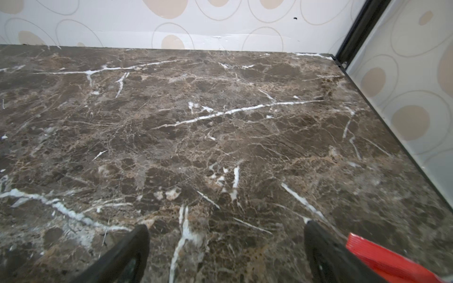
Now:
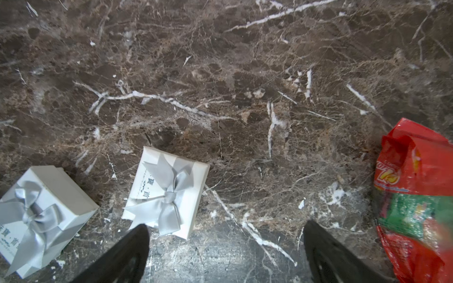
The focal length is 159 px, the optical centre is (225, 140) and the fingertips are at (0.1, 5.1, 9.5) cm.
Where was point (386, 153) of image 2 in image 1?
out of view
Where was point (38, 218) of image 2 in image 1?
out of view
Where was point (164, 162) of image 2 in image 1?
out of view
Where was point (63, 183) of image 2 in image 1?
out of view
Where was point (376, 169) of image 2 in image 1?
out of view
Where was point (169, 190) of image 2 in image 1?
out of view
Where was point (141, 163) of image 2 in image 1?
out of view
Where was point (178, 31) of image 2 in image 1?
[103, 127]
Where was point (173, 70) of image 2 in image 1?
[77, 165]
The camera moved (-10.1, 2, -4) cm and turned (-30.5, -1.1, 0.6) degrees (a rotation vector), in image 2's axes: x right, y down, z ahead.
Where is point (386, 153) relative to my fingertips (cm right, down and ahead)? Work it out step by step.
Match in image 1: out of view, so can't triangulate
Estimated depth ≈ 19.6 cm
Right of the camera ≈ 20.0 cm
Down from the camera ≈ 1.5 cm
From the fingertips = (right, down, depth) - fingertips = (20.0, 1.5, 19.6) - (0.1, 5.1, 9.5) = (19.9, -3.6, 10.1) cm
Between the fingers? no
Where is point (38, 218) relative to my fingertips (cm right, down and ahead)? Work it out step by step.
Match in image 1: out of view, so can't triangulate
Estimated depth ≈ 15.9 cm
Right of the camera ≈ -18.9 cm
Down from the camera ≈ 7.3 cm
From the fingertips = (right, down, depth) - fingertips = (-18.9, 7.3, 15.9) - (0.1, 5.1, 9.5) = (-19.0, 2.2, 6.4) cm
Between the fingers? no
